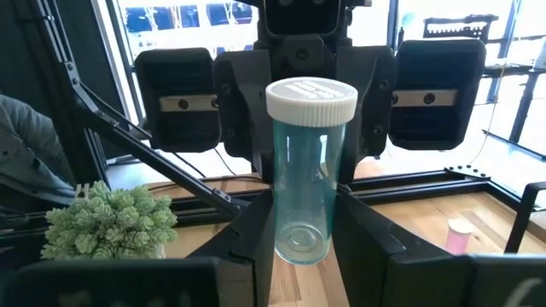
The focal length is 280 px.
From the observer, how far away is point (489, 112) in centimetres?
317.8

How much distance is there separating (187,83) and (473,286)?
0.149m

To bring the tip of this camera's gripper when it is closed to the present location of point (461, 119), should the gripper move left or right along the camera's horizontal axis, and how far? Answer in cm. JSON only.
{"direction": "right", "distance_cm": 9.2}

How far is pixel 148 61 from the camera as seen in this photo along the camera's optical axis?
0.147 metres

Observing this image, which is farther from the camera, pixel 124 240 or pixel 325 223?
pixel 124 240

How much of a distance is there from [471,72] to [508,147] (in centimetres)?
320.3

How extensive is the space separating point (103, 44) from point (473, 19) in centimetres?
317.9

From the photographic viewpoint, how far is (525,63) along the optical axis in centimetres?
239.2

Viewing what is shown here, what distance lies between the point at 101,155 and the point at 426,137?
47.8 centimetres

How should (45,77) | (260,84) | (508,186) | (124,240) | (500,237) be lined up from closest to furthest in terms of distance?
(260,84)
(124,240)
(45,77)
(500,237)
(508,186)

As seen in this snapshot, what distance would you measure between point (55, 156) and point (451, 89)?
3.835 ft

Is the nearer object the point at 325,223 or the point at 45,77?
the point at 325,223

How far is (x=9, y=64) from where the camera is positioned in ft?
4.850

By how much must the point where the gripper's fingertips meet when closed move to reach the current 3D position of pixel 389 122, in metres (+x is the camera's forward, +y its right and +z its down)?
(0.046, 0.052, -0.036)

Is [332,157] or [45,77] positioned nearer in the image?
[332,157]

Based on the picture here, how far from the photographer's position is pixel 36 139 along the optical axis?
901 millimetres

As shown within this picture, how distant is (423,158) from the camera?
2.224 ft

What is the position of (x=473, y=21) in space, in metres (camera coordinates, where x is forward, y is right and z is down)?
(2.028, 1.444, -0.981)

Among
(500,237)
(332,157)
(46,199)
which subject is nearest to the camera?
(332,157)

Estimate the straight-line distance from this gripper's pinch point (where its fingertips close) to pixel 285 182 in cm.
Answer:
2.3

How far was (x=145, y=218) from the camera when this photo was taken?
1.136 ft

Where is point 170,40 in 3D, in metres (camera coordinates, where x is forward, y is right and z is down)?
(2.932, -1.161, -1.212)

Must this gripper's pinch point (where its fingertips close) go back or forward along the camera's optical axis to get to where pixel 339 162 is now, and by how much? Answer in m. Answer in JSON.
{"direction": "back", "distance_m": 0.021}

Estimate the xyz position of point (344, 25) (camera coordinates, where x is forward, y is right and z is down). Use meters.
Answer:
(0.166, 0.039, -0.078)

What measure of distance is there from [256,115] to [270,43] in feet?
0.174

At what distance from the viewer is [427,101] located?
155mm

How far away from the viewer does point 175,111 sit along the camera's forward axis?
15.7 centimetres
